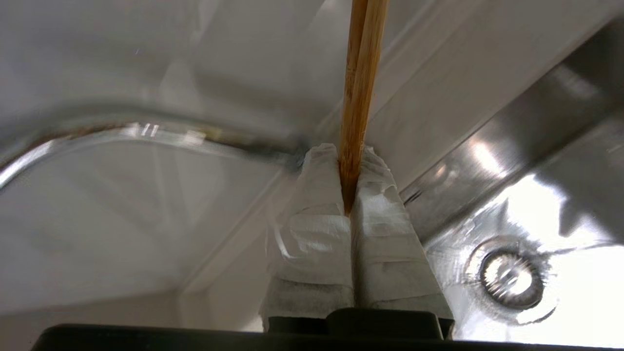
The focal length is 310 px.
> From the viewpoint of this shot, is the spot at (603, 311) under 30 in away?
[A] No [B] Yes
[B]
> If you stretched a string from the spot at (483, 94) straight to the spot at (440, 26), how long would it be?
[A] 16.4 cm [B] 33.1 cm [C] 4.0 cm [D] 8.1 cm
[D]
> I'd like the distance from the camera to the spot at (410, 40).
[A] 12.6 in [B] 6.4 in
[A]
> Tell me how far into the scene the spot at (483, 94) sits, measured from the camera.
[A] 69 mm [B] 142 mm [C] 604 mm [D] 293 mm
[D]
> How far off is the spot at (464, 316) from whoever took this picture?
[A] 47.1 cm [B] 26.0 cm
[A]
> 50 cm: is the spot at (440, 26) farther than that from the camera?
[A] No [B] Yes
[A]
